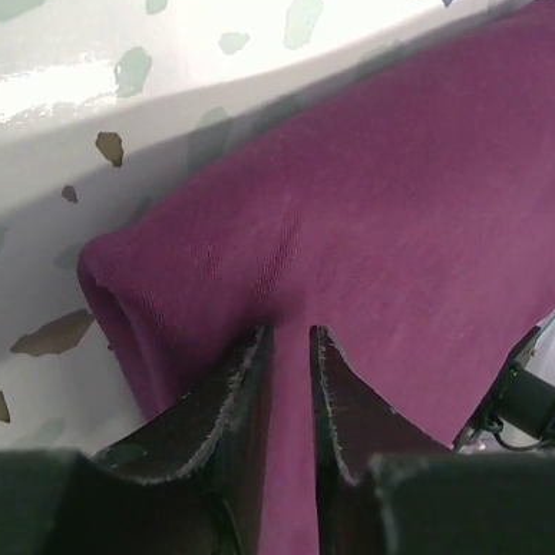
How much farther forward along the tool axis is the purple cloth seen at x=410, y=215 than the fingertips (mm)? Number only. 44
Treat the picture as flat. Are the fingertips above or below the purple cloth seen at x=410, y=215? below
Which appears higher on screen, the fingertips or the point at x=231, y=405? the fingertips
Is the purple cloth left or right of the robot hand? right
